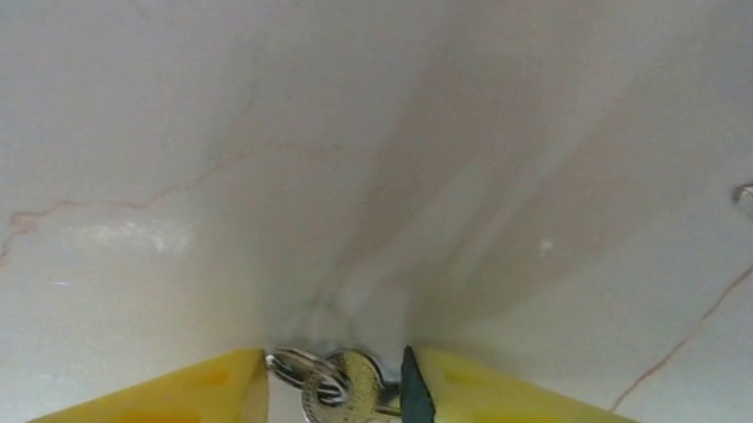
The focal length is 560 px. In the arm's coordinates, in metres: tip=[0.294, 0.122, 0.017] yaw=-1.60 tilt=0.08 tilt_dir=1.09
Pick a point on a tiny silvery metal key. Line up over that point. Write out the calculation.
Tiny silvery metal key: at (347, 392)
Where the gripper would land: (338, 366)
Offset right in the picture: about 0.001 m
Offset up in the picture: about -0.005 m
Picture right, in the arm's axes = (cos(yaw), sin(yaw)) = (cos(-1.60), sin(-1.60)) = (-0.029, -1.000)
Picture up, in the arm's axes = (-sin(yaw), cos(yaw)) = (1.000, -0.029)
Move = offset right * picture right + offset up * picture up = 0.001 * (-0.029, -1.000) + (-0.005) * (1.000, -0.029) = (-0.005, -0.001) m
New position = tip + move = (0.294, 0.122) + (-0.005, -0.001) = (0.289, 0.121) m
Length of the move = sqrt((-0.005)^2 + (-0.001)^2) = 0.005 m
Already lined up (within 0.02 m)? 0.005 < 0.02, so yes
